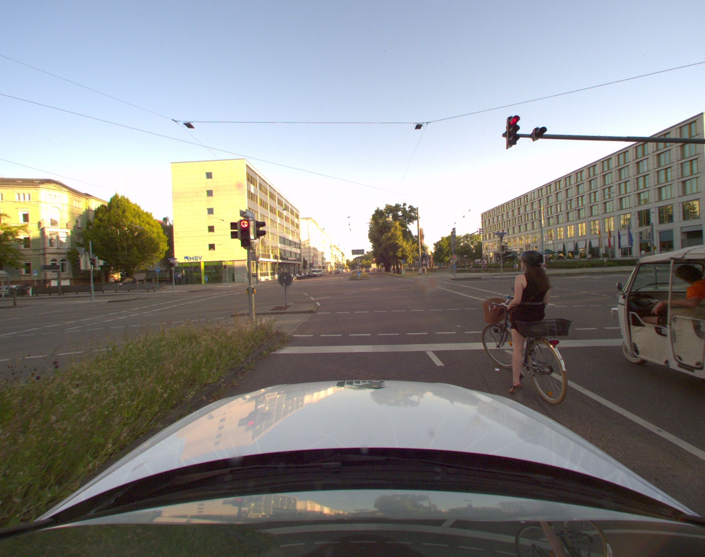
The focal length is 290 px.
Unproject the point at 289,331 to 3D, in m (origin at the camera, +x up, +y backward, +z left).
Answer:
(-1.33, -7.54, 1.59)

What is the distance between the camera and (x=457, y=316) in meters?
9.52

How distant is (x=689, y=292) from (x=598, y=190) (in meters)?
81.8

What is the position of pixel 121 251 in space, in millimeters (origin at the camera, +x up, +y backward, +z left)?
(4240, -47209, 36627)

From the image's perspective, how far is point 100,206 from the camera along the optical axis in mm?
47963

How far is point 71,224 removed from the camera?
49.0 metres

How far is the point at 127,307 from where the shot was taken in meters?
17.6

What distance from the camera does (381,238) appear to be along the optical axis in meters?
66.1

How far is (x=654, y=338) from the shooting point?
379cm

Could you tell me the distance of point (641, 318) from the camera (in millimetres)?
4211

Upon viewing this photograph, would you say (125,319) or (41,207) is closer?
(125,319)

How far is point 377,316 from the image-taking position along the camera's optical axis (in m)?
9.94

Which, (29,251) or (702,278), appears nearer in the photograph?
(702,278)

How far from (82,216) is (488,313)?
69135 millimetres

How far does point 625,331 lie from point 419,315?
5.78 meters

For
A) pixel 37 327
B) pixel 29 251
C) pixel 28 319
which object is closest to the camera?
pixel 37 327

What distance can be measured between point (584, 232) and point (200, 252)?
84.4 meters

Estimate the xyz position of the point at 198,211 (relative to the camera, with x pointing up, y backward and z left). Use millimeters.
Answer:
(12344, -54698, 28639)

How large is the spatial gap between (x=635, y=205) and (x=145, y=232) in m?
89.5

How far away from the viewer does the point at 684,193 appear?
1853 inches

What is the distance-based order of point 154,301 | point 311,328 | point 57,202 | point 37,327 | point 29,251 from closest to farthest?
point 311,328 → point 37,327 → point 154,301 → point 29,251 → point 57,202

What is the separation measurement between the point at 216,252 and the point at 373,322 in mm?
53142

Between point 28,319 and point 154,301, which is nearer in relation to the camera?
point 28,319
